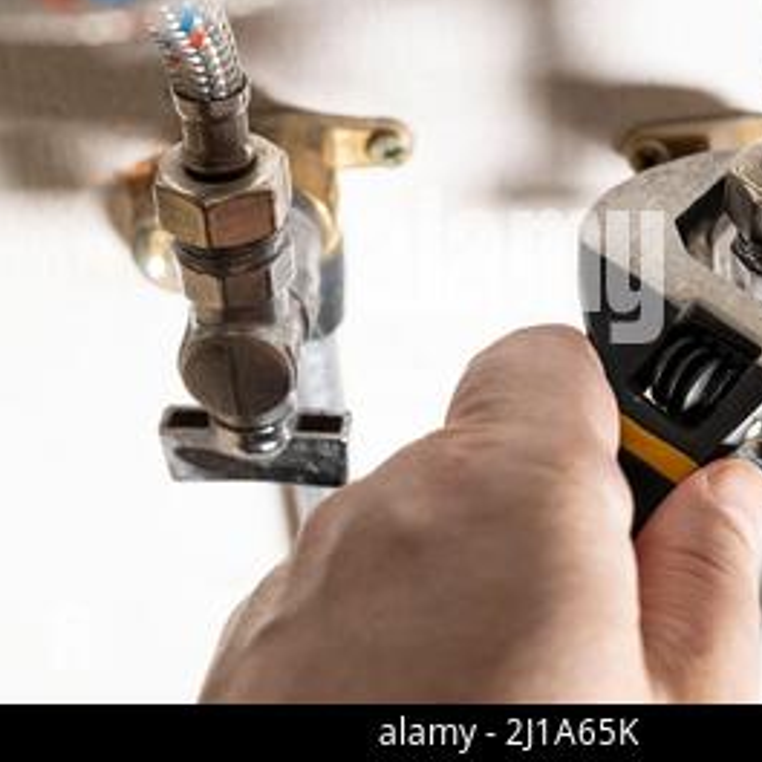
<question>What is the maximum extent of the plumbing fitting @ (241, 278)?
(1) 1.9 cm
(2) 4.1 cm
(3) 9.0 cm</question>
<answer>3</answer>
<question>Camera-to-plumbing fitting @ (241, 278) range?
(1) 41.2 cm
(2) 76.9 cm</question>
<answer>1</answer>
